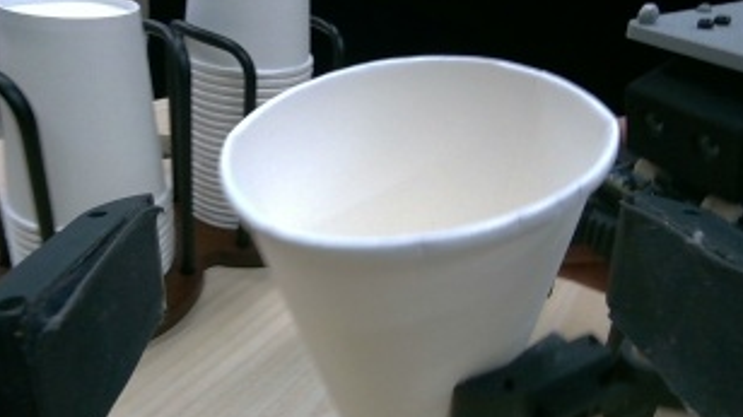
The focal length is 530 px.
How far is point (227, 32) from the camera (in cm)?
26.2
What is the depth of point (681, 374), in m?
0.07
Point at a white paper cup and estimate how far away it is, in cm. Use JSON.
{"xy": [413, 172], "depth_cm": 14.6}
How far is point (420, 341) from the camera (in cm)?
10.6
